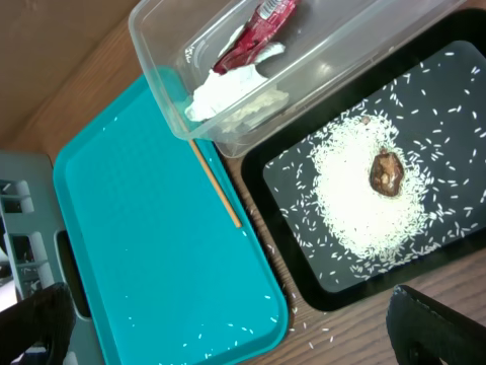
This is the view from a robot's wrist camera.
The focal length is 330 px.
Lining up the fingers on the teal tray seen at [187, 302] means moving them 5.6 centimetres to the left and 25.6 centimetres down.
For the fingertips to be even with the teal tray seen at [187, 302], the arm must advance 25.7 centimetres.
